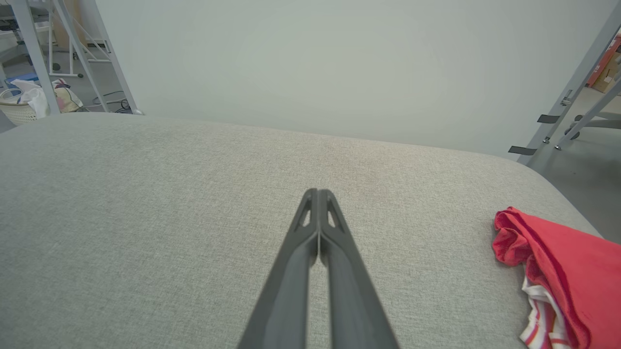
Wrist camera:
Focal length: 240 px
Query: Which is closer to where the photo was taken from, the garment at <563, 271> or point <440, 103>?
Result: The garment at <563, 271> is closer.
